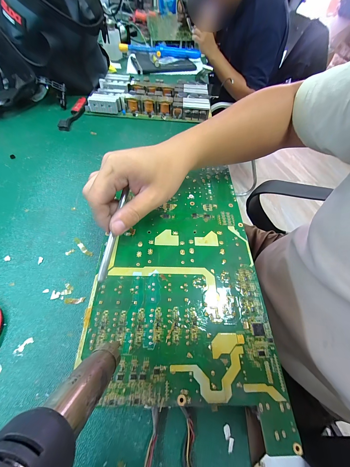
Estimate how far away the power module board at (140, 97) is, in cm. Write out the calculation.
Edges: (88, 97), (210, 108)
Physical size across the view ≈ 35.0 cm
Size in pixels = √((210 - 88)² + (108 - 97)²) = 122 px
Focal length ≈ 190 px
Distance from the camera = focal length × physical size / size in pixels = 190 × 35.0 / 122 = 54.5 cm
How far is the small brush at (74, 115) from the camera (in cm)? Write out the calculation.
Edges: (86, 98), (59, 130)
Physical size across the view ≈ 10.9 cm
Size in pixels = √((86 - 59)² + (130 - 98)²) = 42 px
Distance from the camera = focal length × physical size / size in pixels = 190 × 10.9 / 42 = 49.3 cm
